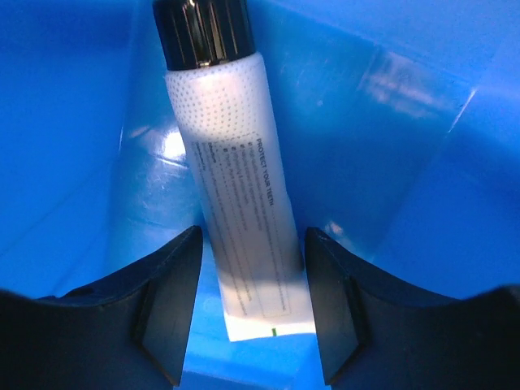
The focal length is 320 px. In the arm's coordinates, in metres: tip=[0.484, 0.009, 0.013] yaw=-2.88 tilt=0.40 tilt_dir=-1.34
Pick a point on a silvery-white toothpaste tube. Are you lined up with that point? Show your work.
Silvery-white toothpaste tube: at (217, 85)
Spot straight below the gripper: (252, 234)
Gap right in the image ≈ -0.010 m
Gap up in the image ≈ 0.070 m
Image right, in the arm's axes = (cos(yaw), sin(yaw)) = (cos(-2.88), sin(-2.88)) = (-0.966, -0.259)
Image up, in the arm's axes = (-sin(yaw), cos(yaw)) = (0.259, -0.966)
Move = gap right × image right + gap up × image up = -0.010 × (-0.966, -0.259) + 0.070 × (0.259, -0.966) = (0.028, -0.065) m
Target = tip + move = (0.484, 0.009) + (0.028, -0.065) = (0.512, -0.056) m
Length of the move = √(0.028² + (-0.065)²) = 0.071 m
Lined up (within 0.02 m)? 0.071 ≥ 0.02, so no
